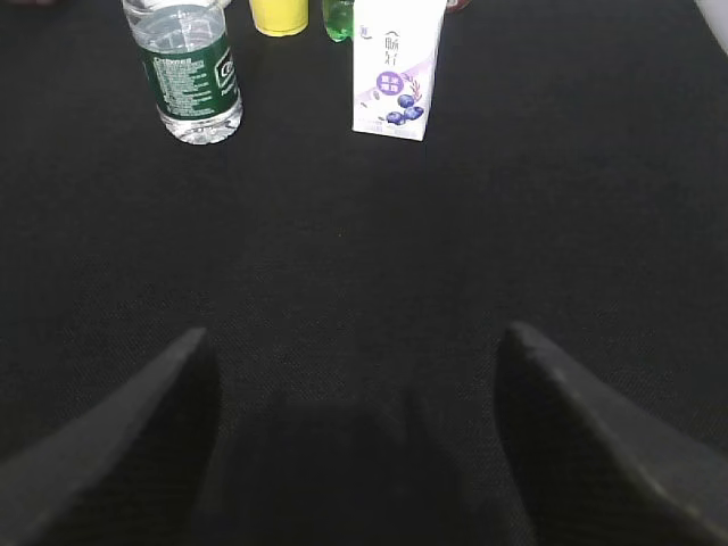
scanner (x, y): no scanner visible
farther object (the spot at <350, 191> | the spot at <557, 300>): the spot at <350, 191>
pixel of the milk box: <397, 68>
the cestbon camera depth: 32.5cm
